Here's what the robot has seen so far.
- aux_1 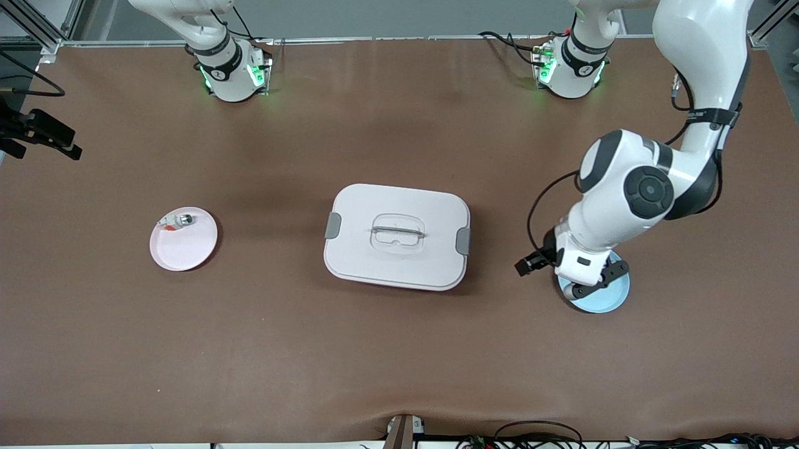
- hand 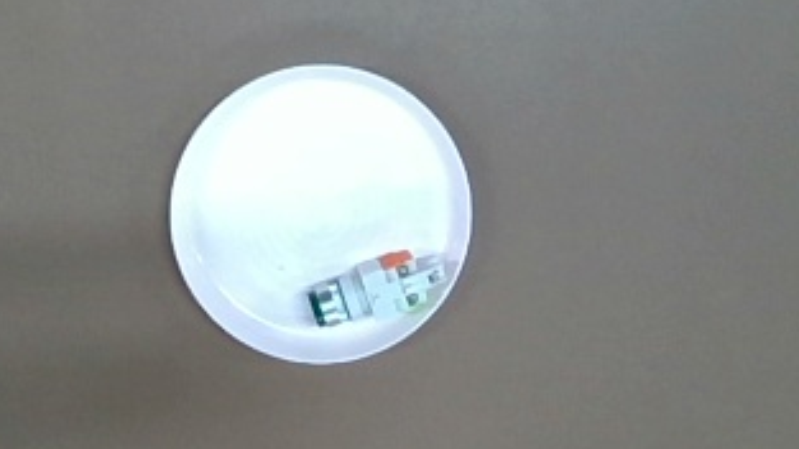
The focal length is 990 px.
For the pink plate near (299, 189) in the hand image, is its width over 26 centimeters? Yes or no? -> no
